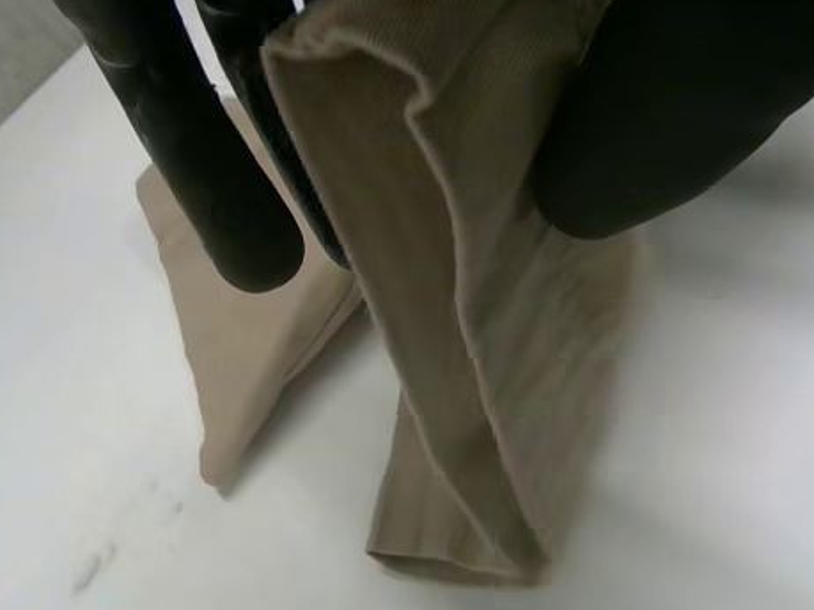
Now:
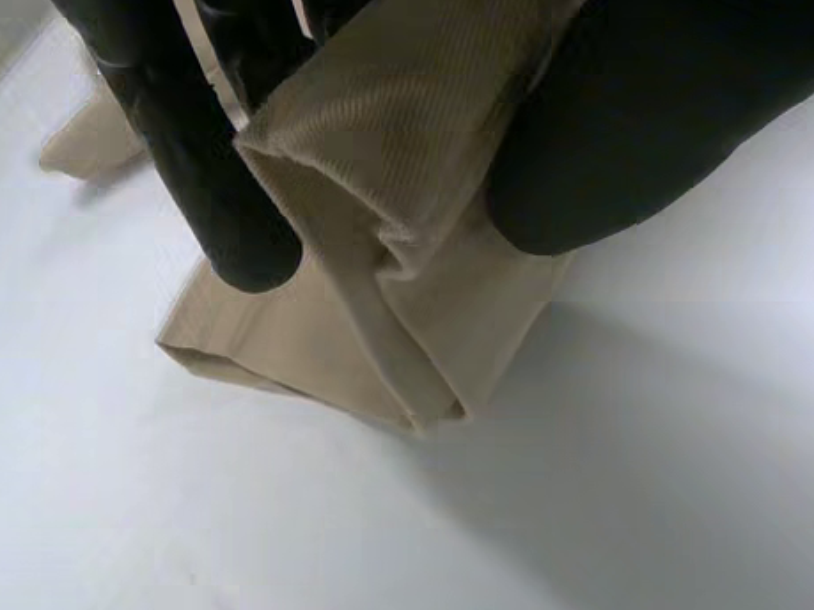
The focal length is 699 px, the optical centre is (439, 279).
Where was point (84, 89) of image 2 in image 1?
[86, 137]
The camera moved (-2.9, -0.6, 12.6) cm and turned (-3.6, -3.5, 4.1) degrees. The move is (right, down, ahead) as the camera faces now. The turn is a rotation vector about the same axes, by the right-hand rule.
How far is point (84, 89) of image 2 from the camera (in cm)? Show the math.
Match in image 1: (86, 137)
Lens distortion: small
With the camera's turn undone = (86, 137) rotated by (3.6, 3.5, -4.1) degrees = (123, 119)
Parallax in x = 123 - 84 = 39 px
Pixels from centre = 123 - 439 = -316 px
Depth = (focal length × move right - pixels from centre × move ahead) / parallax = (699 × (-2.9) - (-316) × 12.6) / 39 = (-2027.1 - (-3981.6)) / 39 = 1954.5 / 39 = 50.1 cm
